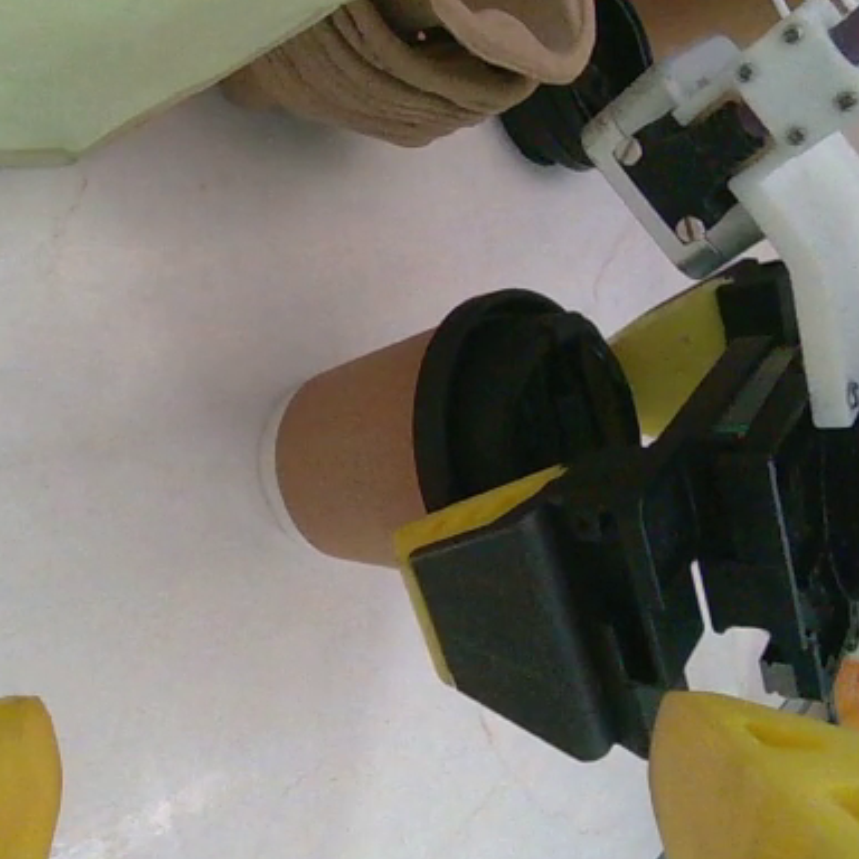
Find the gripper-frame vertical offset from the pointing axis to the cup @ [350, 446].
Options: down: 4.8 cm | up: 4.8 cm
down: 4.8 cm
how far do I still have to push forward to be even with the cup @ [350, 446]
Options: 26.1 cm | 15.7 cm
15.7 cm
